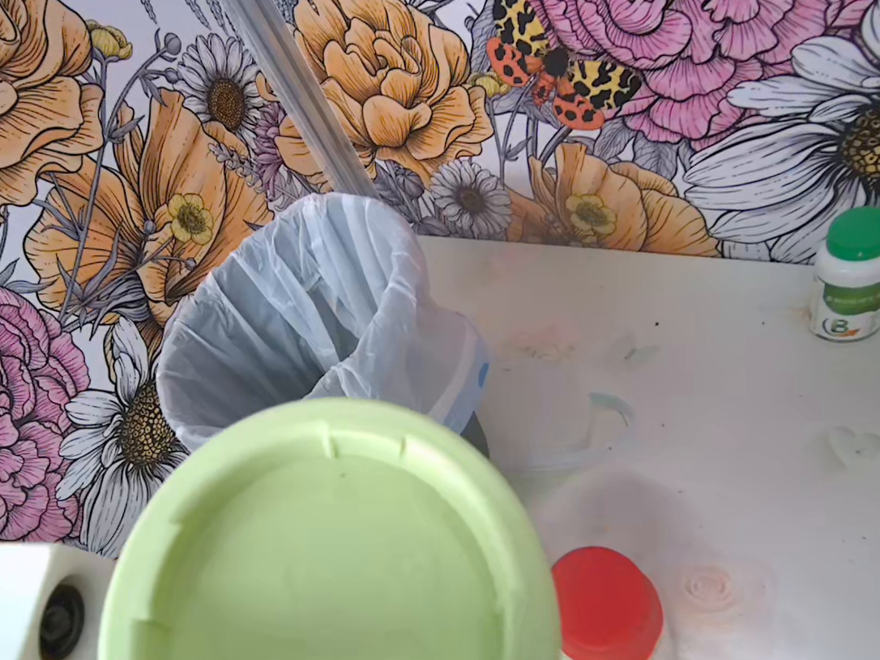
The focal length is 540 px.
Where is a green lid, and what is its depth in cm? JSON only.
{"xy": [327, 641], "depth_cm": 9.3}
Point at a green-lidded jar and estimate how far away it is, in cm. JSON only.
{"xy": [862, 253], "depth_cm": 40.7}
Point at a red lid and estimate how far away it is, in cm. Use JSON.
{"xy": [608, 601], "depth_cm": 34.2}
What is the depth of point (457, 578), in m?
0.093
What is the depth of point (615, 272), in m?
0.631
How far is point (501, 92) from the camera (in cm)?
57.8
